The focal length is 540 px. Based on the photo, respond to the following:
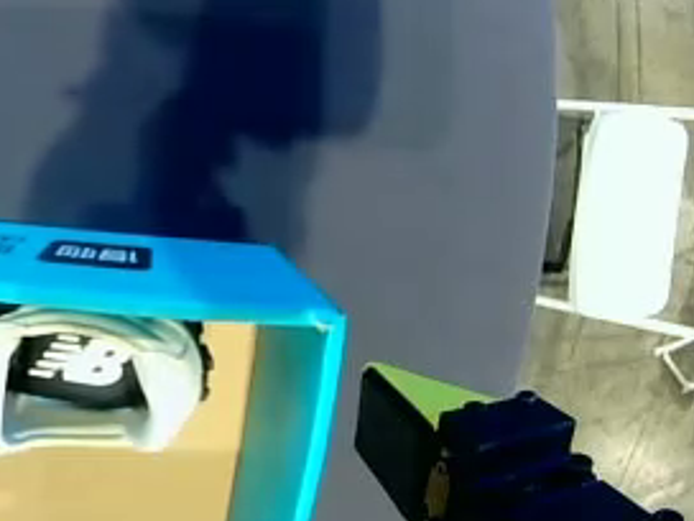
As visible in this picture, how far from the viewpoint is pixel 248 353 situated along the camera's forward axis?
36.5cm

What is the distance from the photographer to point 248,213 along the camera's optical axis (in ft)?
1.139

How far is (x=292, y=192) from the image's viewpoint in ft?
1.162

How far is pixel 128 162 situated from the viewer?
1.029 feet

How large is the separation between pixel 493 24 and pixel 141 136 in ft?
0.914

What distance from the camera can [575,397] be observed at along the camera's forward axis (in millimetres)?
1597

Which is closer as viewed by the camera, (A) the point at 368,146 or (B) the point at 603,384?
(A) the point at 368,146

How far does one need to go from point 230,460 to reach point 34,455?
0.145 metres

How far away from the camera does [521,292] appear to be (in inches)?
17.35

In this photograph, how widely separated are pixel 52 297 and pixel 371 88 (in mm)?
253

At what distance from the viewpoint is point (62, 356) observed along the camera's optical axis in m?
0.284

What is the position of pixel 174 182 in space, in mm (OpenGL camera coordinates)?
(-109, 49, -326)

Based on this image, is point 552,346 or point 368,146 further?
point 552,346

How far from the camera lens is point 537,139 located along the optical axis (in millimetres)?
417

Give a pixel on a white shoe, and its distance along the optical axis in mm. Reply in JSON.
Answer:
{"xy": [49, 371], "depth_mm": 281}

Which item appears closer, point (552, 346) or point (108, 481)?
point (108, 481)

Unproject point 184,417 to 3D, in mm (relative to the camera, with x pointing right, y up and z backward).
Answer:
(-75, -79, -250)

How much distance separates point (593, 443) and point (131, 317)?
1878 mm
